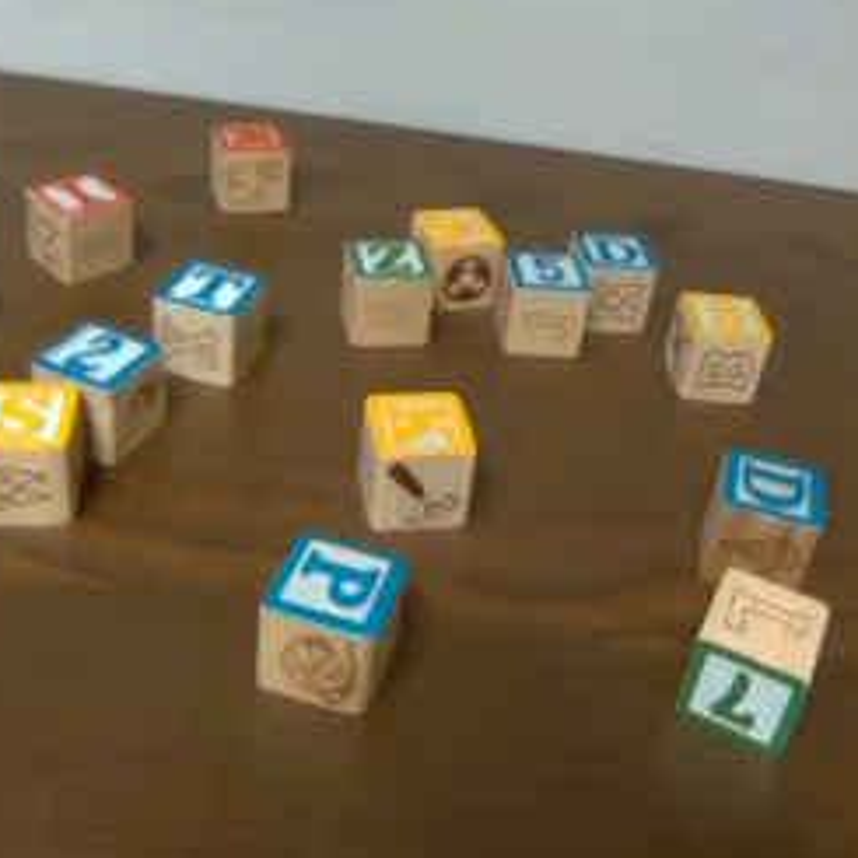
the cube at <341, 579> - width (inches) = 1.3
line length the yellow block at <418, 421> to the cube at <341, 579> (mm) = 69
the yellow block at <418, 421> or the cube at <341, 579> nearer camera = cube
